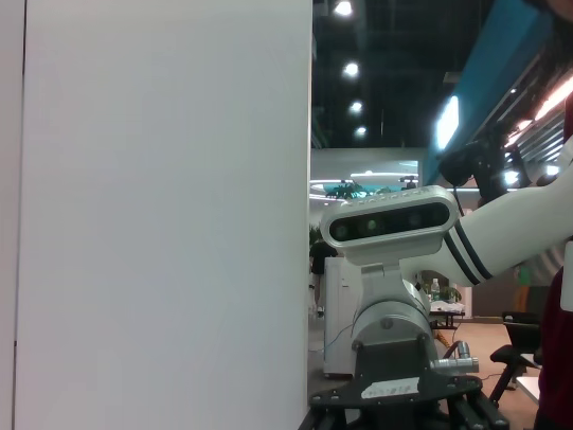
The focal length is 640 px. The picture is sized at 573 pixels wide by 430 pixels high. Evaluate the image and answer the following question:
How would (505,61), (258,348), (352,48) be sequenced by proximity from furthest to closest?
(352,48) → (505,61) → (258,348)

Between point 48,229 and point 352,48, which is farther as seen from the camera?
point 352,48

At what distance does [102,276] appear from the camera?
0.913m

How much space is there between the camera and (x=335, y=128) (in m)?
6.268

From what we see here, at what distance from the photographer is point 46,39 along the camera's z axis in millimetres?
930

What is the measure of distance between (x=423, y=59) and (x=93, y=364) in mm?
5009

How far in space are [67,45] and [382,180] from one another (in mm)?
5414

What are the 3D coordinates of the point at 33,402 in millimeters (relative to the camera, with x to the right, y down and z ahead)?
(-360, 268, 928)

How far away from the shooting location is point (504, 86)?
4.364 meters

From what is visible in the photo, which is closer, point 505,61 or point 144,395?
point 144,395

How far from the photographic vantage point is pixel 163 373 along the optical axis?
2.940 feet

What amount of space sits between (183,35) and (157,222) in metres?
0.261

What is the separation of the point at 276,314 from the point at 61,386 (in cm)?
32.7

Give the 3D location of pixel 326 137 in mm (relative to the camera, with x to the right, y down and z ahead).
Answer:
(391, -759, 6276)

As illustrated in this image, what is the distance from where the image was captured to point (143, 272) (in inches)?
35.52

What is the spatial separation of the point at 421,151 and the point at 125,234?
5510 millimetres

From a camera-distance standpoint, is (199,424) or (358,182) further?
(358,182)

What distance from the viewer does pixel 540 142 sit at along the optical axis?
4.777 m

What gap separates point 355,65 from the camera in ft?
18.472

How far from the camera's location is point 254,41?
881 millimetres

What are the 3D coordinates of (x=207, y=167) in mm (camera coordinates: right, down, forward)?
(-109, -65, 889)

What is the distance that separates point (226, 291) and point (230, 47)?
0.335 meters

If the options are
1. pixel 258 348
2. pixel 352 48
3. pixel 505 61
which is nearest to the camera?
pixel 258 348
